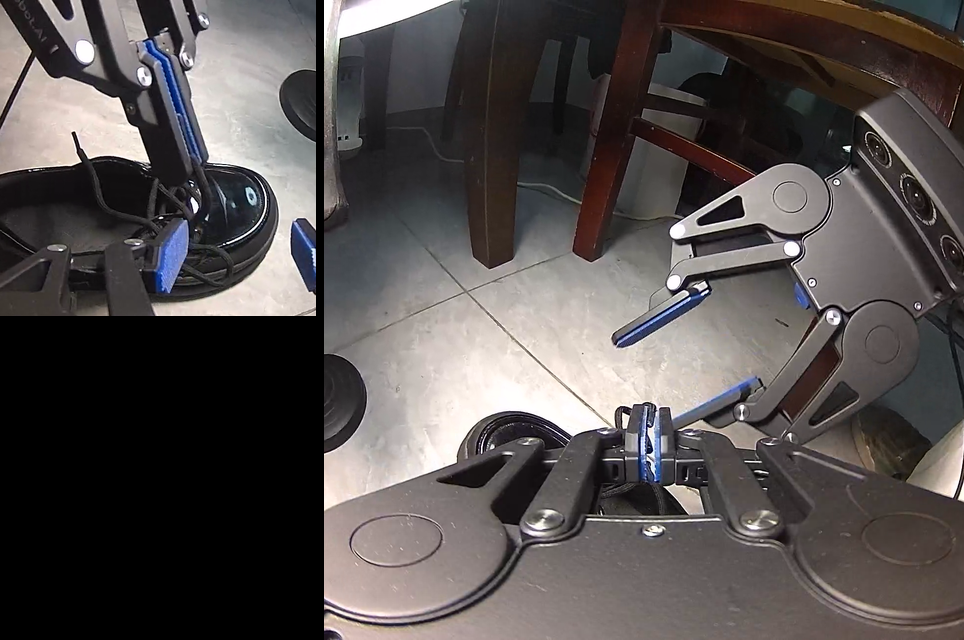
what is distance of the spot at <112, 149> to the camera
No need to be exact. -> 34 cm
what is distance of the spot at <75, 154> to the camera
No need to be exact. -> 32 cm
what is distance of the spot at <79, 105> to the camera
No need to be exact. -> 35 cm
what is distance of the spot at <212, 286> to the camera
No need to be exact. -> 27 cm
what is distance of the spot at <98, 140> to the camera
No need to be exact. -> 34 cm
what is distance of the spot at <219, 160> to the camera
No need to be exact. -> 35 cm
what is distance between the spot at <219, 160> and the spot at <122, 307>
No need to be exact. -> 30 cm
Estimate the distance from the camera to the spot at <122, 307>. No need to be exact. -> 6 cm
